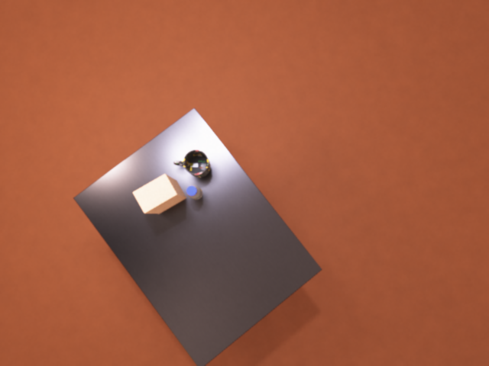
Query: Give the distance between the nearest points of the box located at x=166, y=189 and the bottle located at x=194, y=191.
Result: ~1.5 centimetres
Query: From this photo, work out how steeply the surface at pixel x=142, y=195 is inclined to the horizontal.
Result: ~0 degrees
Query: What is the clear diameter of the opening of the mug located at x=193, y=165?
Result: ~7.3 centimetres
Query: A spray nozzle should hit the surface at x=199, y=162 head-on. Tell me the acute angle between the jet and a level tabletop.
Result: ~90 degrees
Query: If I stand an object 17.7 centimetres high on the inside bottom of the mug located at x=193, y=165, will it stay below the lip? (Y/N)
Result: N
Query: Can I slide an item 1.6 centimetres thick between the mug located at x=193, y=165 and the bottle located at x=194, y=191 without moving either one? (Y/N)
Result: Y
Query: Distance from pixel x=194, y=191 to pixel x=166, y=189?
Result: ~9.2 centimetres
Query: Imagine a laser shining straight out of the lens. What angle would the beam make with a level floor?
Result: ~84 degrees
